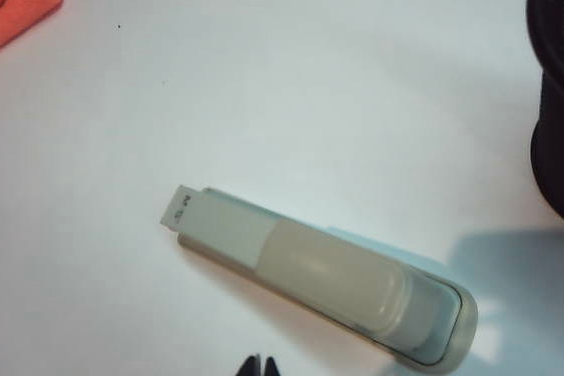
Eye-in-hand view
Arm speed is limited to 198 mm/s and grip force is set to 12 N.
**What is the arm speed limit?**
198 mm/s

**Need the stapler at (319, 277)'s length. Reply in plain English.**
Physically, the stapler at (319, 277) is about 16.2 cm in length.

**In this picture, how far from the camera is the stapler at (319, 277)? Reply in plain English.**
The estimated depth of the stapler at (319, 277) from the camera is 16.7 cm.

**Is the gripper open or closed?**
The gripper looks closed or nearly closed.

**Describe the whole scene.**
A pale grey-green stapler with a beige section on top lies diagonally on a plain white surface. Part of a black object is at the right edge, casting a bluish shadow, and an orange-red object shows in the top left corner. Two dark gripper tips are just visible at the bottom edge.

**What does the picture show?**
A pale grey-green stapler lies on a white surface, with parts of a black object and an orange-red object at the edges.

